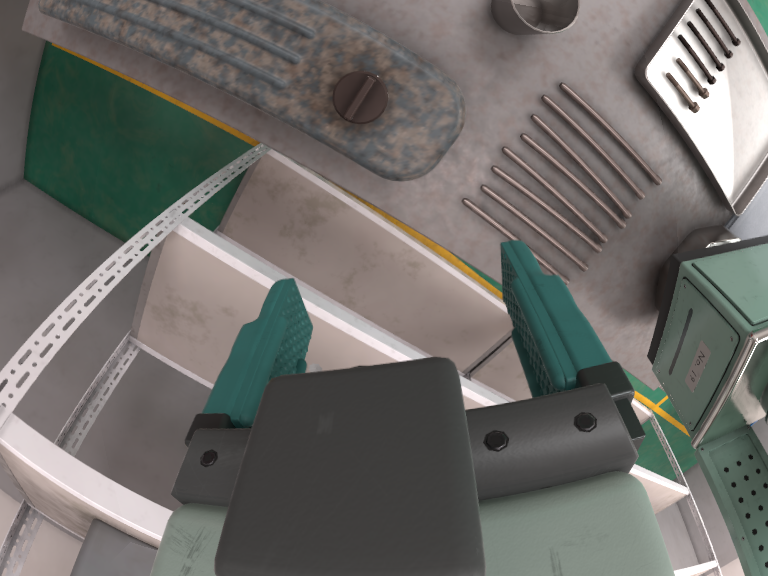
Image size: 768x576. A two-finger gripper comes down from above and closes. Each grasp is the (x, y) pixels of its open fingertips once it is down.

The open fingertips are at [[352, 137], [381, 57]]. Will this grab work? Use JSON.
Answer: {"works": true}

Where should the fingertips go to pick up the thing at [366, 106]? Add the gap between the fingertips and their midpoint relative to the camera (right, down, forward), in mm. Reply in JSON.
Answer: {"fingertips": [[334, 68], [385, 125]], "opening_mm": 70, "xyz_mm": [-21, -168, 301]}

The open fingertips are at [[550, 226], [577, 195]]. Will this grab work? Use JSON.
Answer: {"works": true}

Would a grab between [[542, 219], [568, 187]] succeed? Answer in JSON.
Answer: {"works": true}

